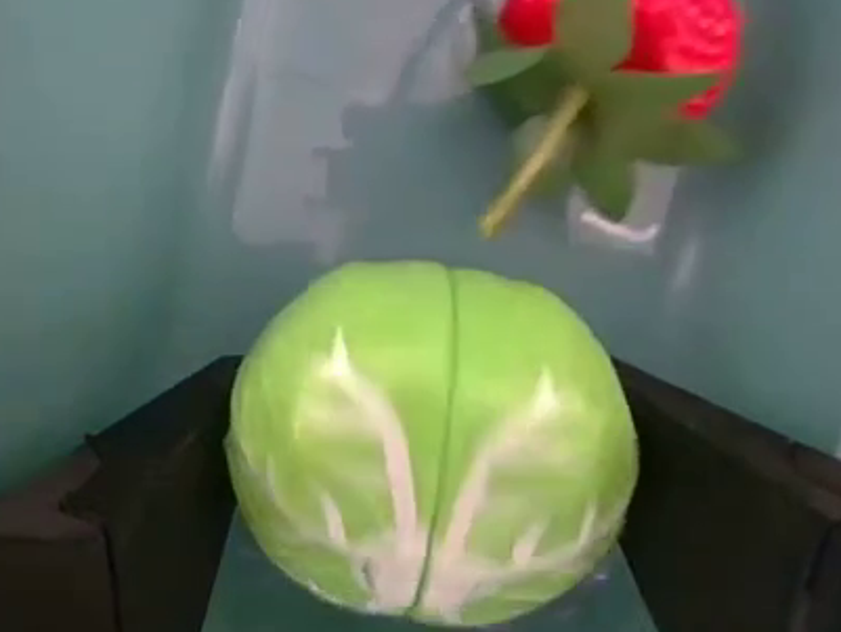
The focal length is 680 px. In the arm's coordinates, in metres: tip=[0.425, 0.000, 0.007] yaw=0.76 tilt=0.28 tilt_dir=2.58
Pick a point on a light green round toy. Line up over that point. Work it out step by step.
Light green round toy: pixel (430, 435)
Going straight down, the gripper lands at: (410, 381)
Error right in the image ~ 0.002 m
Error up in the image ~ 0.004 m
Image right, in the arm's axes = (cos(yaw), sin(yaw)) = (cos(0.76), sin(0.76)) = (0.725, 0.689)
Image up, in the arm's axes = (-sin(yaw), cos(yaw)) = (-0.689, 0.725)
Move = error right * image right + error up * image up = 0.002 * (0.725, 0.689) + 0.004 * (-0.689, 0.725) = (-0.001, 0.004) m
Target = tip + move = (0.425, 0.000) + (-0.001, 0.004) = (0.424, 0.004) m
Distance to move = sqrt((-0.001)**2 + 0.004**2) = 0.004 m
Lined up to begin with (within 0.02 m)? 0.004 < 0.02, so yes
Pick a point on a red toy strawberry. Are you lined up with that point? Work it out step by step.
Red toy strawberry: pixel (626, 13)
Going straight down, the gripper lands at: (410, 381)
Error right in the image ~ 0.031 m
Error up in the image ~ 0.056 m
Image right, in the arm's axes = (cos(yaw), sin(yaw)) = (cos(0.76), sin(0.76)) = (0.725, 0.689)
Image up, in the arm's axes = (-sin(yaw), cos(yaw)) = (-0.689, 0.725)
Move = error right * image right + error up * image up = 0.031 * (0.725, 0.689) + 0.056 * (-0.689, 0.725) = (-0.016, 0.062) m
Target = tip + move = (0.425, 0.000) + (-0.016, 0.062) = (0.409, 0.062) m
Distance to move = sqrt((-0.016)**2 + 0.062**2) = 0.064 m
Lined up (within 0.02 m)? 0.064 >= 0.02, so no
